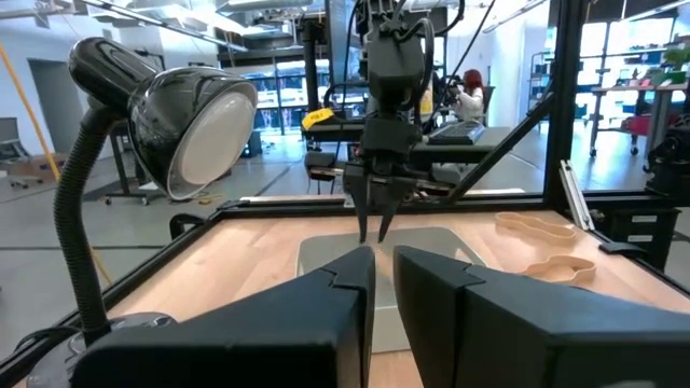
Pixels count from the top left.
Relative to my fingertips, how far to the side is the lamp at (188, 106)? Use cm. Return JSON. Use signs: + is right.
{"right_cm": -14.2}
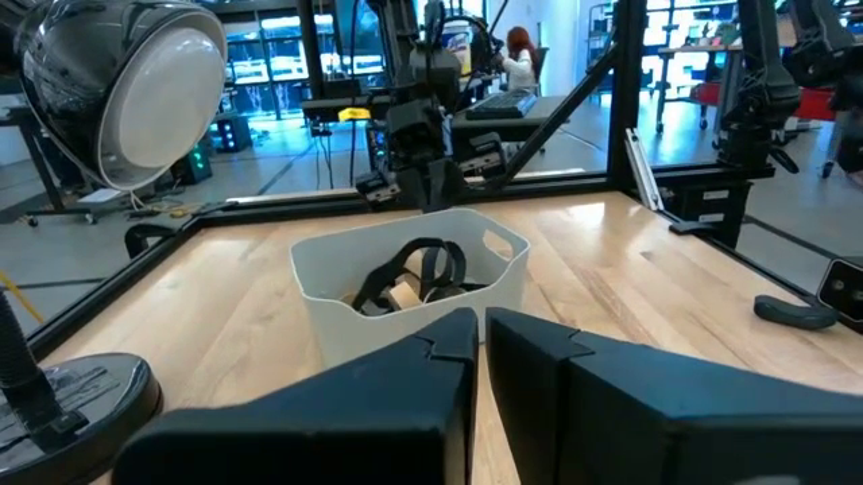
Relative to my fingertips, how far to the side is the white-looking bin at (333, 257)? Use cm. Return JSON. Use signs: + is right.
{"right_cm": -11.1}
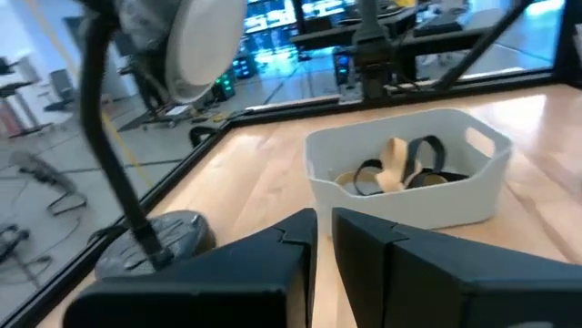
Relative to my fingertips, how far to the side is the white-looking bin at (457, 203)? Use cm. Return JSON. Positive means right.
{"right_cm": 14.6}
